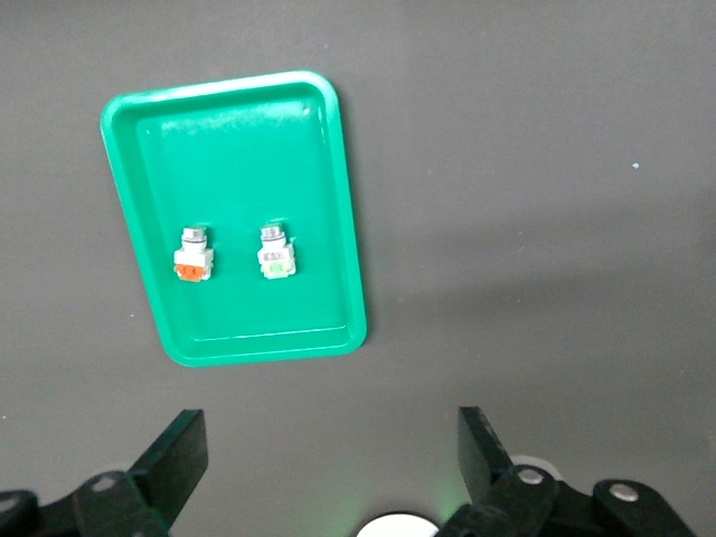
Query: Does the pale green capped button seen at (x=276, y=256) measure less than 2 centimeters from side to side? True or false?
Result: false
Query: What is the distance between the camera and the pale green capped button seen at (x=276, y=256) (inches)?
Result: About 20.0 inches.
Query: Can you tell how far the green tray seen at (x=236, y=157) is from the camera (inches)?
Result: It's about 19.8 inches away.
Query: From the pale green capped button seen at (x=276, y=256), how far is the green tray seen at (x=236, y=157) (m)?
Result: Around 0.125 meters, point to point.
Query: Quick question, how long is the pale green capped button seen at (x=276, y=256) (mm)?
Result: Somewhere around 63 millimeters.
